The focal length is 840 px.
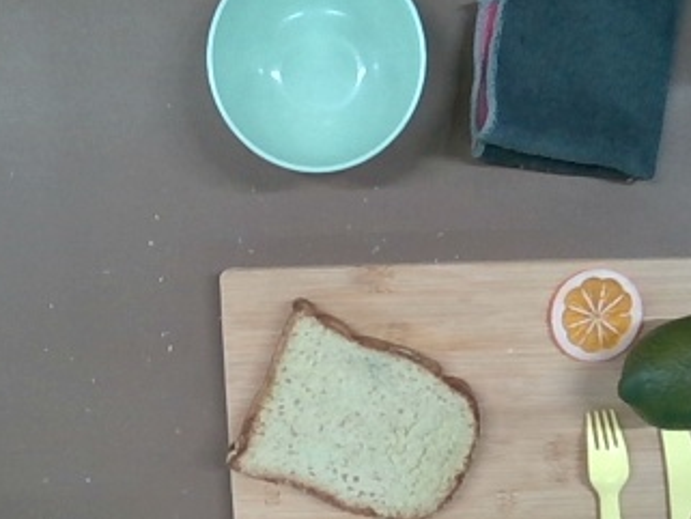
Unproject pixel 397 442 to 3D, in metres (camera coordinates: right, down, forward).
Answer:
(0.033, 0.117, 0.521)

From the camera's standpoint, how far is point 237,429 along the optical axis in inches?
21.12

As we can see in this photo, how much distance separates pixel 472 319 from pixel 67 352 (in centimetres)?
26.4

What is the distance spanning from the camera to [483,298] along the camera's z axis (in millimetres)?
525

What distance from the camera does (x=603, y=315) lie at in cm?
52.0

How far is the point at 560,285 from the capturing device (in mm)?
521

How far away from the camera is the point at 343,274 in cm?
52.5

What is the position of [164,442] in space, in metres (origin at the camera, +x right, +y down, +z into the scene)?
(-0.121, 0.123, 0.548)

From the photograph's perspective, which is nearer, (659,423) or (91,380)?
(659,423)

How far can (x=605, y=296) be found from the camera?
0.519 metres

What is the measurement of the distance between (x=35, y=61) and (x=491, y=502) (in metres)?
0.403

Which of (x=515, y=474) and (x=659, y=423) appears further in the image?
(x=515, y=474)

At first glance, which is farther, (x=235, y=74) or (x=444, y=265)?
(x=444, y=265)

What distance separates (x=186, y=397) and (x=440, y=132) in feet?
0.773

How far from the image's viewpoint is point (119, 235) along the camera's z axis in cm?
53.7

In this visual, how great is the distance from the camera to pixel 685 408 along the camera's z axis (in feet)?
1.548

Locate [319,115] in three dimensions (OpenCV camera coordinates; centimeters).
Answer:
(-1.5, -8.5, 51.5)

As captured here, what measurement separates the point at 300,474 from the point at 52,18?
0.323 metres

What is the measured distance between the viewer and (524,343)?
52.6cm

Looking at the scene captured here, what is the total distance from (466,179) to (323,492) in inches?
8.67

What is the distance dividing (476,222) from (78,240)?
25.4 cm
